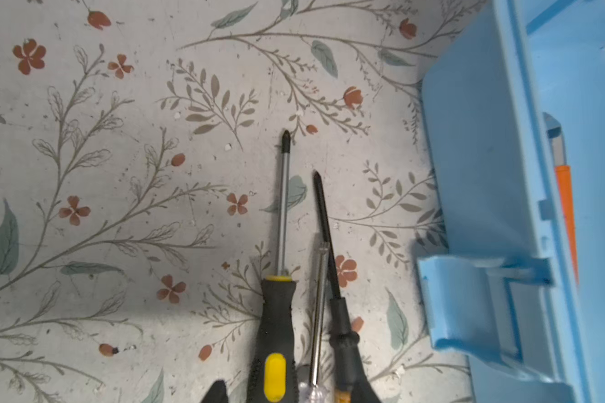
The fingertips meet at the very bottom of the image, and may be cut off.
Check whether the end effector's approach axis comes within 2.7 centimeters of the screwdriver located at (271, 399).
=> No
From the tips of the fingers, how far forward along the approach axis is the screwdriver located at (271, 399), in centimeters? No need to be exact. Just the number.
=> 3
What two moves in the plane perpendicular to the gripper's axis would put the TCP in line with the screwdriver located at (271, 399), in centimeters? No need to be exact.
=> left by 1 and down by 4
